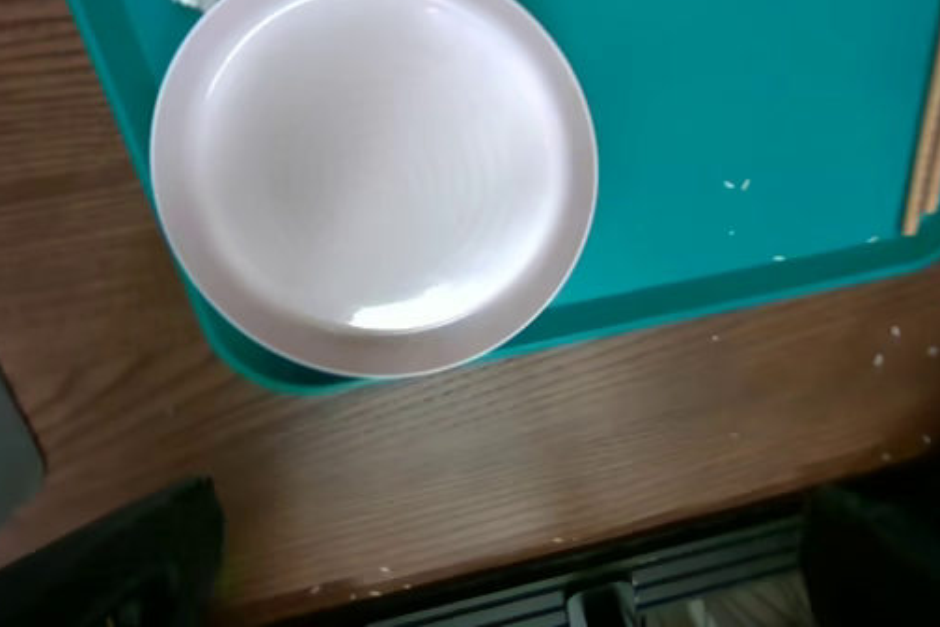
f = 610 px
Input: What lateral correction lines the TCP up with the teal tray @ (750, 58), in millimetres?
Output: right: 111
Input: Left or right: which way must the jaws travel to line up with the wooden stick @ (916, 200)?
Output: right
Input: Vertical misalignment, gripper frame, to the teal tray @ (750, 58): how much and which way, in millimetres?
Output: up: 46
